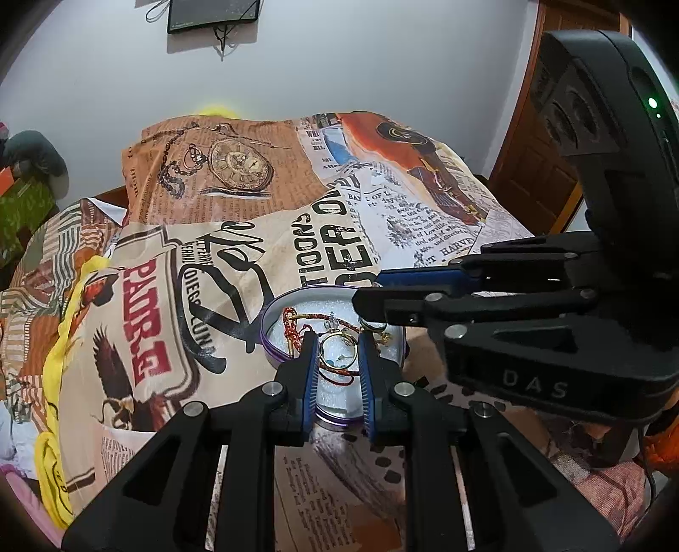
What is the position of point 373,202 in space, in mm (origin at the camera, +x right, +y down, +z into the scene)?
(44, -94, 335)

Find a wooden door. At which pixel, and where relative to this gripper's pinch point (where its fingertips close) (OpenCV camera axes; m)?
(542, 161), offset (1.488, -0.858, 1.216)

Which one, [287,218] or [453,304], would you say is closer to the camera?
[453,304]

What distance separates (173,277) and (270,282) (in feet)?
0.292

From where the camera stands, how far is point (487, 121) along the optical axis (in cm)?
155.5

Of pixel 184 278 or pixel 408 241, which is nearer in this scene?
pixel 184 278

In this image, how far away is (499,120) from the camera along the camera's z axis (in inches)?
62.18

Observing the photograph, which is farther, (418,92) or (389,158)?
(418,92)

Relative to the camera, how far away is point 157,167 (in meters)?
0.329

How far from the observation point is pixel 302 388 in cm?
8.3

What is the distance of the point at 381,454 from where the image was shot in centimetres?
13.7

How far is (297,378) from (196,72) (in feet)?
4.378

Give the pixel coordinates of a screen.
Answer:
(211,15)

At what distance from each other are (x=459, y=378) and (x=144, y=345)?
19.9cm

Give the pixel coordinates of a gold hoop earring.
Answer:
(339, 352)

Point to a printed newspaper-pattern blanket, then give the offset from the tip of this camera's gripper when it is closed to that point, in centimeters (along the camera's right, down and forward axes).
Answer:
[254, 191], offset (-14.9, -17.8, 29.1)

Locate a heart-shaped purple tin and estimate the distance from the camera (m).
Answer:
[271, 339], 0.157 m

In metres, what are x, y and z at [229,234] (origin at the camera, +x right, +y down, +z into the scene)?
(-0.134, -0.048, 0.295)

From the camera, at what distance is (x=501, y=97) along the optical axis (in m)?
1.401

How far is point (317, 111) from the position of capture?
117.3 cm

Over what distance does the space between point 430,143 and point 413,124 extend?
1044mm

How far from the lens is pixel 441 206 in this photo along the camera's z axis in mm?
385
